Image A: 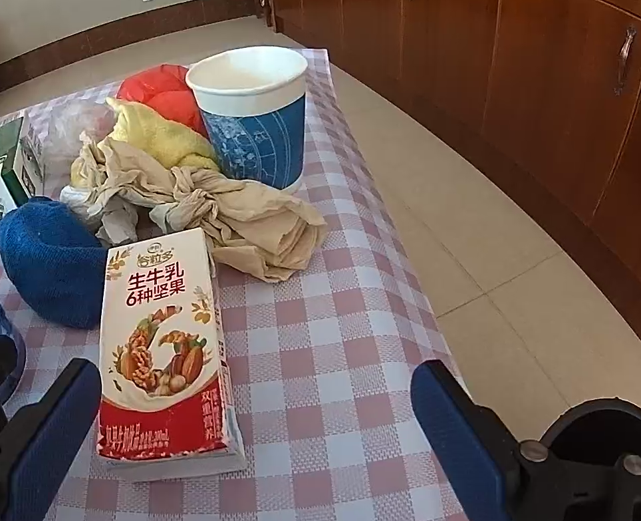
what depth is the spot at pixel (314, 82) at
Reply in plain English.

The depth of the spot at pixel (314, 82) is 41.7 cm.

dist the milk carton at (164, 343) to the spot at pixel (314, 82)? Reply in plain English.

The distance from the milk carton at (164, 343) to the spot at pixel (314, 82) is 35.6 cm.

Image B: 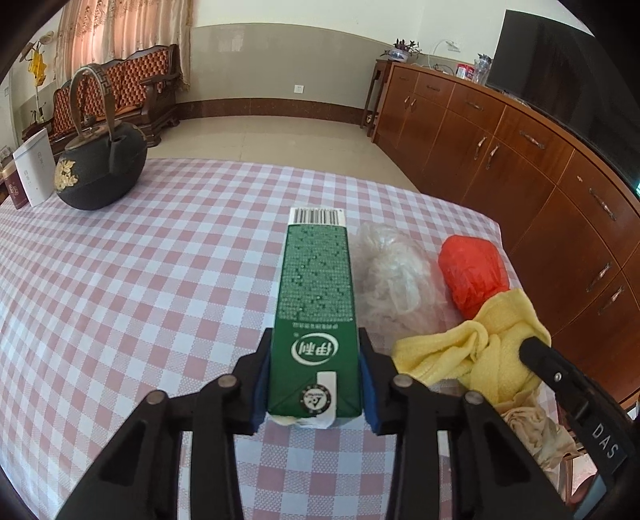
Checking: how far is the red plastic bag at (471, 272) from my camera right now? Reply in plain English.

The red plastic bag at (471, 272) has a depth from the camera of 15.5 cm.

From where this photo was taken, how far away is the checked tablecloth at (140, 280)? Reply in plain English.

The checked tablecloth at (140, 280) appears at a camera distance of 16.9 cm.

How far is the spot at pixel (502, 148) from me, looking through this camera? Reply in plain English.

Along the camera's viewing axis, the spot at pixel (502, 148) is 68.8 cm out.

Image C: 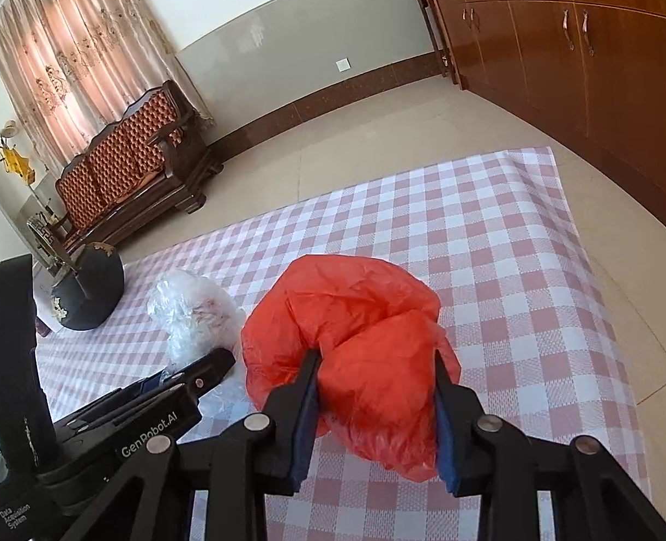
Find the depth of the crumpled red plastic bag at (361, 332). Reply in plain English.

The distance between the lens and the crumpled red plastic bag at (361, 332) is 11.1 cm.

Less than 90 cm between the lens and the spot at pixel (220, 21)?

Nope.

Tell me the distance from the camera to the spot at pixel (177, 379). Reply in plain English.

The distance between the lens and the spot at pixel (177, 379) is 15.3 cm.

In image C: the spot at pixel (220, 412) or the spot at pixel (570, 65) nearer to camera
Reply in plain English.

For the spot at pixel (220, 412) versus the spot at pixel (570, 65), closer to the camera is the spot at pixel (220, 412).

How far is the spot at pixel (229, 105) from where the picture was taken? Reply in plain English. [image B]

The picture puts the spot at pixel (229, 105) at a depth of 182.0 cm.

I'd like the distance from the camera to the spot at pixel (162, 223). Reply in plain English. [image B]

From the lens, the spot at pixel (162, 223) is about 21.6 cm away.

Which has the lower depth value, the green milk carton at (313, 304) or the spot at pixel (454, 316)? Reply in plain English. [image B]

In the depth comparison of the green milk carton at (313, 304) and the spot at pixel (454, 316), the closer one is the green milk carton at (313, 304).

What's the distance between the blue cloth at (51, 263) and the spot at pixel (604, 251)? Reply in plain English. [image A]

The straight-line distance between the blue cloth at (51, 263) and the spot at pixel (604, 251) is 93.7 cm.

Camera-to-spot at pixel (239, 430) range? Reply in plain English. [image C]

Seen from the camera, the spot at pixel (239, 430) lies at a depth of 7.4 cm.

